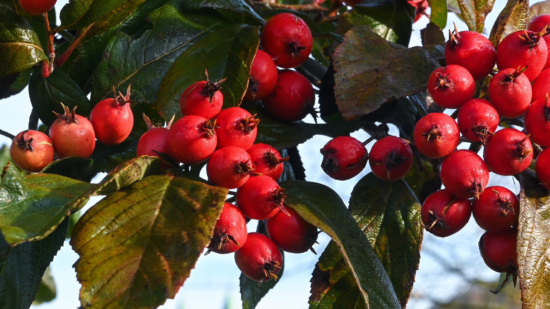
<question>Say which is more distant from the camera: the surface at column 188, row 229 or the surface at column 239, row 32.</question>
<answer>the surface at column 239, row 32</answer>
<question>Tell me how far it is between the cluster of red berries located at column 505, row 146 and the red berry located at column 112, row 118. No need to be exact.</question>
<answer>5 inches</answer>
<question>depth from camera for the red berry located at column 112, row 118
No need to be exact.</question>
<answer>11 inches</answer>
<question>Please report the distance between the lens and the cluster of red berries located at column 505, row 146. No need to be exact.</question>
<answer>11 inches</answer>
<question>Find the depth of the surface at column 80, row 20. No need to be exact.</question>
<answer>12 inches</answer>
<question>the depth at the surface at column 521, row 90? No need to be exact.</question>
<answer>11 inches</answer>
